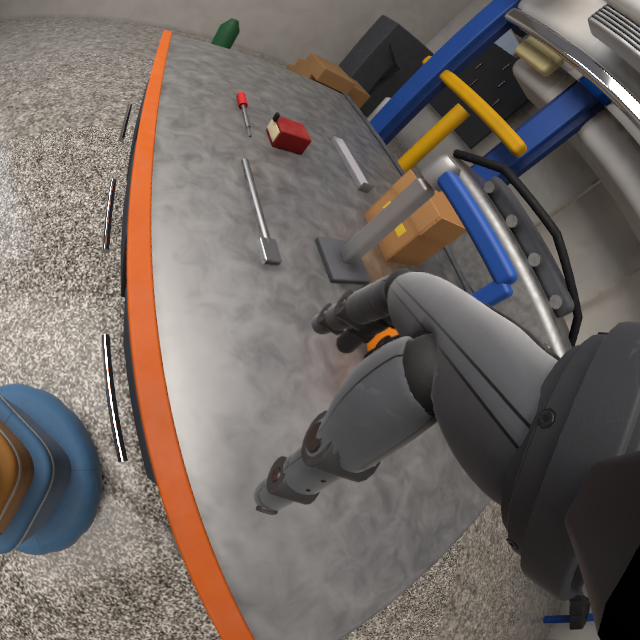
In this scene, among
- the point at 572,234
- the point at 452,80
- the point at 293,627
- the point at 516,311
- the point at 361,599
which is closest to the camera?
the point at 293,627

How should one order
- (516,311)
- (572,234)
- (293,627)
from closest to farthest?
(293,627), (516,311), (572,234)

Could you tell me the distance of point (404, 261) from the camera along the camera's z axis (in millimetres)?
804

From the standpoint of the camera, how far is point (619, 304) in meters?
2.322

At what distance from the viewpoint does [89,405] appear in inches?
35.26

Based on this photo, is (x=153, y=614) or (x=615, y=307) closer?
(x=153, y=614)

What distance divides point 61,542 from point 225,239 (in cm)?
99.3

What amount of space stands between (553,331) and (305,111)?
1757mm

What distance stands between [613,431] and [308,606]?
0.476m

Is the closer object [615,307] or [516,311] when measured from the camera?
[516,311]

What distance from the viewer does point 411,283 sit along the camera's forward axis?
11.3 cm

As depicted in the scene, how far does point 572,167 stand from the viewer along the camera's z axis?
2560 mm

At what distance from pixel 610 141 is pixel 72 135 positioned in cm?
393.0

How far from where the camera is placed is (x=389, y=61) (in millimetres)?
3332

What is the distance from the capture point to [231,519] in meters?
0.321

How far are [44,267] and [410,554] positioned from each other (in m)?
1.601

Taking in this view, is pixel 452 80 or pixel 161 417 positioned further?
pixel 452 80

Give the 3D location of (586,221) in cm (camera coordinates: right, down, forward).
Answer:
(313.6, -115.9, 255.3)

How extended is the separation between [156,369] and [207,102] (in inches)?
29.76

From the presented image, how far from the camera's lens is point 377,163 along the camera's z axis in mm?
1090

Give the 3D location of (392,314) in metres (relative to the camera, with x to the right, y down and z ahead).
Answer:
(0.028, -0.002, 0.116)

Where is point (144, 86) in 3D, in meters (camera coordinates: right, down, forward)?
(-1.479, -1.968, 1.782)

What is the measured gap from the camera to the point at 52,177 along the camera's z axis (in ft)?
3.595
